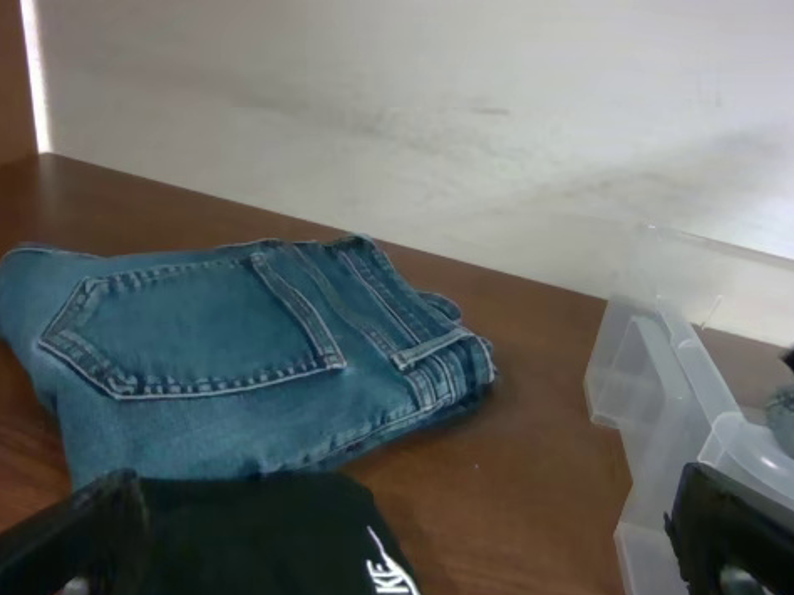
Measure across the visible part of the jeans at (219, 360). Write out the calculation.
Real size ≈ 28.0 cm
Edge pixels: (23, 366), (489, 354)
Apparent size = √((489 - 23)² + (366 - 354)²) = 466 px
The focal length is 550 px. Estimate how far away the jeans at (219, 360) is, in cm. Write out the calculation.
Depth = focal length · real size / apparent size = 550 · 28.0 / 466 = 33.0 cm
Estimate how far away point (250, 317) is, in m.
0.345
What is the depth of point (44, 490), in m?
0.279
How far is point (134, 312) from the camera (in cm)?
32.1
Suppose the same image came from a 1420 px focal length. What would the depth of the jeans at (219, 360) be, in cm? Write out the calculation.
Depth = focal length · real size / apparent size = 1420 · 28.0 / 466 = 85.3 cm
